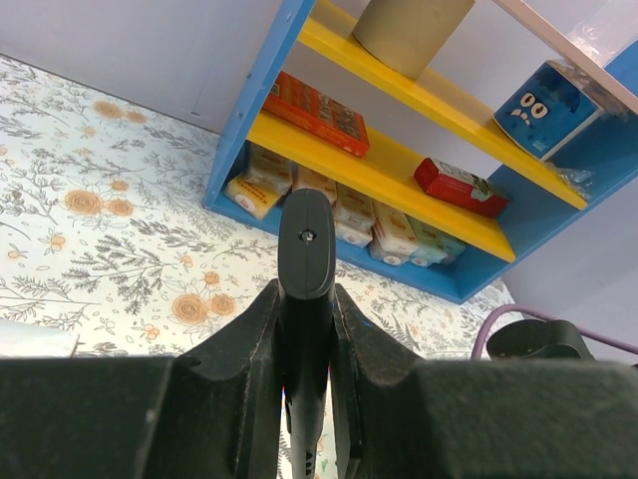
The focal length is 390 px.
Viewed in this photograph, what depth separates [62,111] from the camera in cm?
53.6

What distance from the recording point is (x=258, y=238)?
1.889 feet

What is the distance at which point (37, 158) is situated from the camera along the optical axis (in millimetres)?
466

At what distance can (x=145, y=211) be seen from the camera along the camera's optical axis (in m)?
0.499

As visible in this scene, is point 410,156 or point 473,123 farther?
point 410,156

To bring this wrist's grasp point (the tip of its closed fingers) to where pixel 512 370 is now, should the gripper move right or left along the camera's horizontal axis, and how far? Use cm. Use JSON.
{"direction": "right", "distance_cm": 1.9}

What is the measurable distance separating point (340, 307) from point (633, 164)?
2.037ft

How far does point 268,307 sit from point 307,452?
74 mm

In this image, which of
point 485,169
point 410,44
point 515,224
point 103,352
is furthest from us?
point 485,169

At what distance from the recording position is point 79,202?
1.500 feet

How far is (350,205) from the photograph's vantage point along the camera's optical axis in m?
0.635

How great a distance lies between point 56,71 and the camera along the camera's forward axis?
589 millimetres

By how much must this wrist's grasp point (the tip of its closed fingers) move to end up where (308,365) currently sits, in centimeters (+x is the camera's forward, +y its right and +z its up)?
(-4.7, 0.1, -1.4)

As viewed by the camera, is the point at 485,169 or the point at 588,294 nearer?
the point at 588,294

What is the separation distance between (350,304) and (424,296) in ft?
2.033

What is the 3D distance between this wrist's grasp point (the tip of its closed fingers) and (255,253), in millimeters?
409

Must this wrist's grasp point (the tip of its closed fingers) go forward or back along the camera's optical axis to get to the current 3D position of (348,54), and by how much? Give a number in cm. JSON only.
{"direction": "forward", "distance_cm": 27.4}

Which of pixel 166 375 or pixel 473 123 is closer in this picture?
pixel 166 375

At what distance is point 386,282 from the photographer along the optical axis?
66.6 centimetres

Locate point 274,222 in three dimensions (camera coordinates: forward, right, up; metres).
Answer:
(0.599, -0.056, 0.032)

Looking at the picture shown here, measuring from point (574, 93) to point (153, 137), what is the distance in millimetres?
606

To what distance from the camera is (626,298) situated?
2.405ft

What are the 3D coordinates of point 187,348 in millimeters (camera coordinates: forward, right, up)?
(411, -130, -111)

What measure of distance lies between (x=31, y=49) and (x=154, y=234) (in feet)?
1.176

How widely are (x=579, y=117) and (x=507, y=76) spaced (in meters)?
0.242

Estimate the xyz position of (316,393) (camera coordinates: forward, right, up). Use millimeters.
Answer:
(113, 2, -44)

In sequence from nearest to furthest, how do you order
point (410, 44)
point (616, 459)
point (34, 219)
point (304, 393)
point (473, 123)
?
point (616, 459)
point (304, 393)
point (34, 219)
point (410, 44)
point (473, 123)
